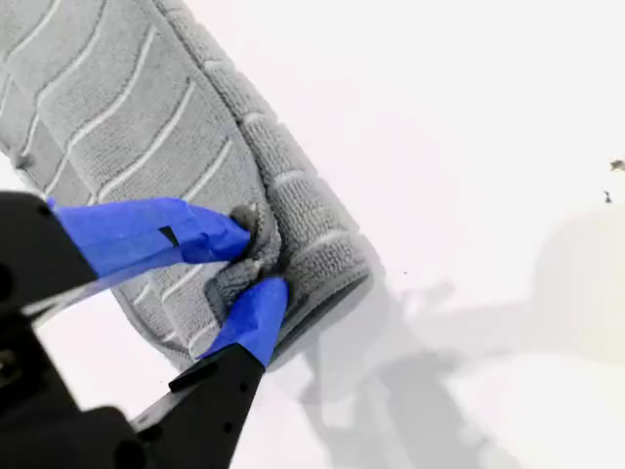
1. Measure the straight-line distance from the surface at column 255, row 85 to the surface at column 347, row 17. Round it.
about 4 cm
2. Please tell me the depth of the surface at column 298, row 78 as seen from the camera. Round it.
about 16 cm
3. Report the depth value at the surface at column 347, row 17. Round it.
about 15 cm
